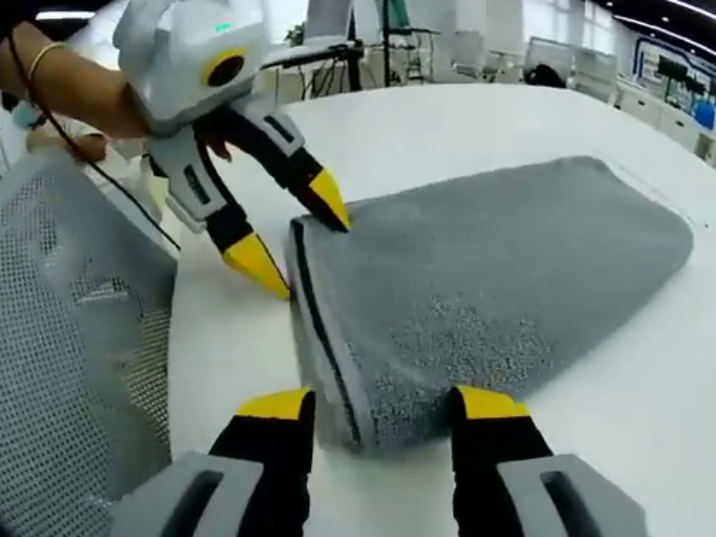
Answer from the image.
i need the depth for the towel @ (500, 274)
I need it in metres. roughly 0.173 m
Hey, which is nearer the camera, pixel (368, 389) or pixel (240, 152)? pixel (368, 389)
camera to pixel (206, 172) longer than camera to pixel (127, 219)? Reply YES or NO. NO
how far is it the towel @ (500, 274) to pixel (490, 384)
I need it in metres. roughly 0.077 m
What is the true 3D distance from pixel (368, 389) to pixel (181, 175), in metres? roughly 0.156 m
What's the camera depth reading for pixel (490, 384), in metres? roughly 0.122 m
Need depth of pixel (178, 81) from the camera. I need it in metres. roughly 0.104 m
I want to know how far pixel (240, 152) is from pixel (206, 172). I need it in metres. roughly 0.278 m
